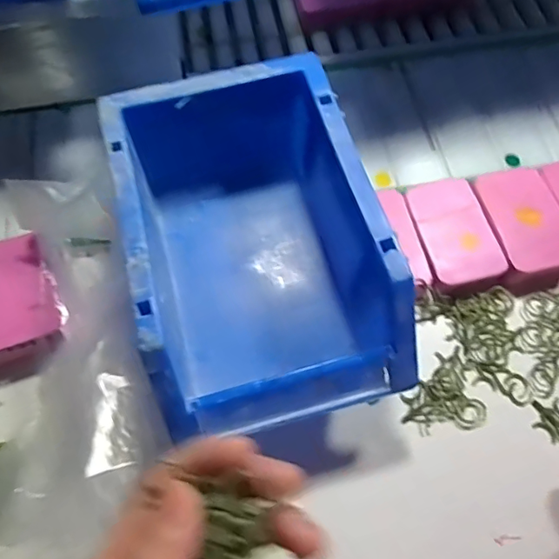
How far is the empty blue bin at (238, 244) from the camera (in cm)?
27.8
